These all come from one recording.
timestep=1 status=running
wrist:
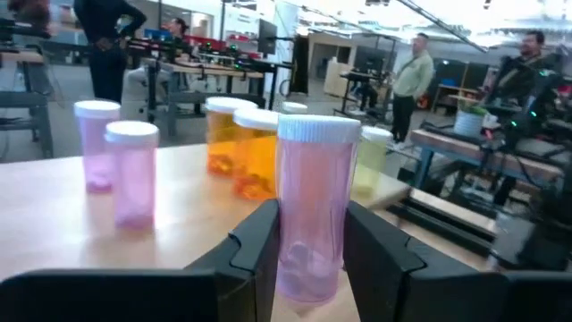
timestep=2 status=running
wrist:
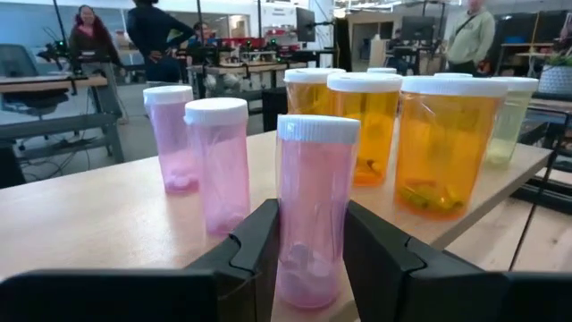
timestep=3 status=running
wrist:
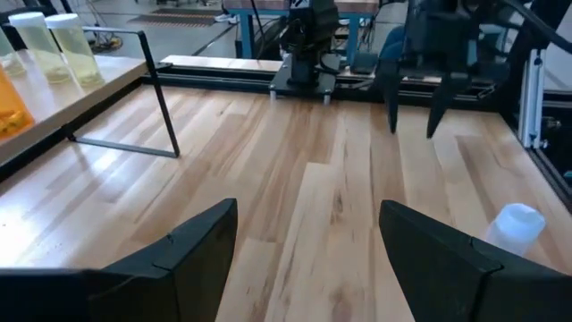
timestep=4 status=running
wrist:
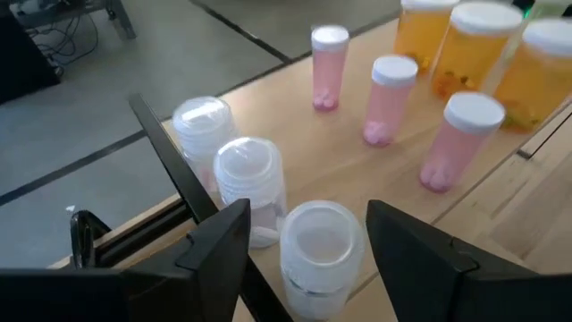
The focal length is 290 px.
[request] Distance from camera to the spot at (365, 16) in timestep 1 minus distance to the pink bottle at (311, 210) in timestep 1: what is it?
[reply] 4.68 m
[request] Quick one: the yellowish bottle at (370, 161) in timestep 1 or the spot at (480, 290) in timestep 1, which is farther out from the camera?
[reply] the yellowish bottle at (370, 161) in timestep 1
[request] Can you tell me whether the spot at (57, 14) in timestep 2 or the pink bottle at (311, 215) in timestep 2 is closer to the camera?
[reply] the pink bottle at (311, 215) in timestep 2
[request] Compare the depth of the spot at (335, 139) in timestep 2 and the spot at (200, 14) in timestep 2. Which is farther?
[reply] the spot at (200, 14) in timestep 2
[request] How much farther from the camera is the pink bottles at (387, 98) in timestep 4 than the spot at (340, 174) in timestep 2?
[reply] 0.10 m
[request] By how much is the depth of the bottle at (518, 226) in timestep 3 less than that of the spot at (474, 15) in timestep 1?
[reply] 4.30 m
